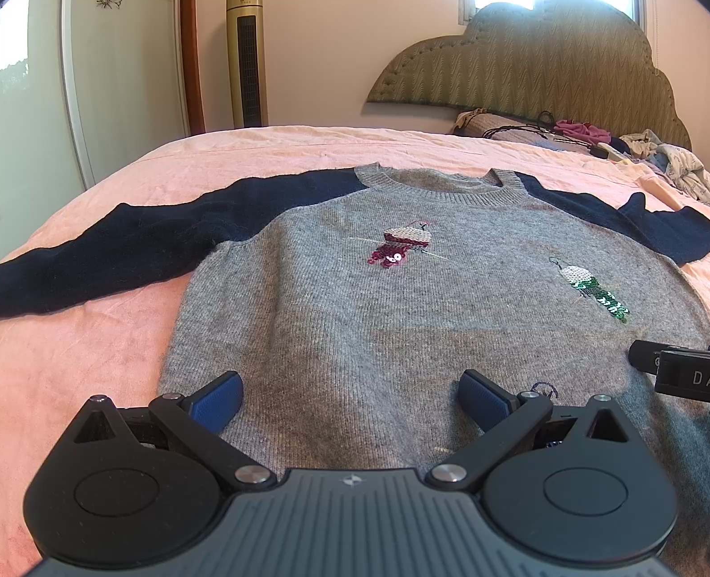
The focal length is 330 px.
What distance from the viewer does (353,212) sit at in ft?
0.92

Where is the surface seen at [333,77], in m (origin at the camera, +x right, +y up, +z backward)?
(-0.082, 0.842, -1.148)

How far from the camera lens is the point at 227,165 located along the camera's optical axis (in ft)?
1.32

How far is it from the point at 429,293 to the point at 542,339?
71 millimetres

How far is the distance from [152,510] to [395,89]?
141.4 cm

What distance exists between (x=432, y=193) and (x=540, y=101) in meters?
1.34

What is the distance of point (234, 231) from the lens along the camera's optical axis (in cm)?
23.1

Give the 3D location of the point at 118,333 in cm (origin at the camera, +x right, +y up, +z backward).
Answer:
(-13.7, -2.6, -15.9)

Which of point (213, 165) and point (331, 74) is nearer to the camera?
point (213, 165)

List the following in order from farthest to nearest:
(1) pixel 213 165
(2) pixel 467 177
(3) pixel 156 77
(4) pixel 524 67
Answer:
1. (4) pixel 524 67
2. (3) pixel 156 77
3. (1) pixel 213 165
4. (2) pixel 467 177

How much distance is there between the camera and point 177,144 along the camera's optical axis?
0.55 meters

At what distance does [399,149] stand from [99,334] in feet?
1.45

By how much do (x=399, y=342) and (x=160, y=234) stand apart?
0.652 feet

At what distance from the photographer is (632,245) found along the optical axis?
247 mm

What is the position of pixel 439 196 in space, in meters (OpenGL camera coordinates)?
(0.081, 0.089, -0.309)

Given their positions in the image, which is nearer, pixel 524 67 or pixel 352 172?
pixel 352 172

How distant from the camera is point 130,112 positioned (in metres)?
0.78

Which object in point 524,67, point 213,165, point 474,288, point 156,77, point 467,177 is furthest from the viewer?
point 524,67

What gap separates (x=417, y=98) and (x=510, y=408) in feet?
4.51

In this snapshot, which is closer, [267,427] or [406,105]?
[267,427]

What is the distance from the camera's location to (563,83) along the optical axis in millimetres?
1075

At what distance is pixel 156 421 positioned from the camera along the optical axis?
0.07 metres

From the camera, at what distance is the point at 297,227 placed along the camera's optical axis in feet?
0.75
